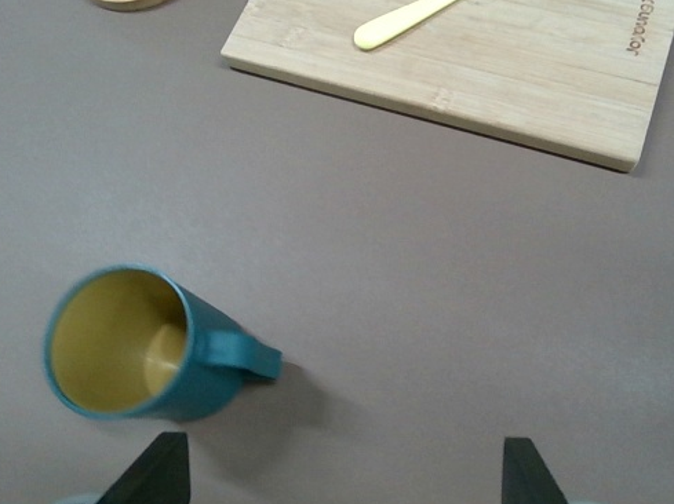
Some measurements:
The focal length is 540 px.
Put a dot at the midpoint of the handle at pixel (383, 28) and the cup: is the cup to the dot's left or right?
1: right
2: left
Answer: 2
With y growing downward, would a filter keeping objects whose y is greater than the y of the handle keep the cup?
1: yes
2: no
Answer: 1
In a pixel editor, which arrow, right or left, would you hold to drag a marker placed on the handle over to the cup?
1: right
2: left
Answer: 2
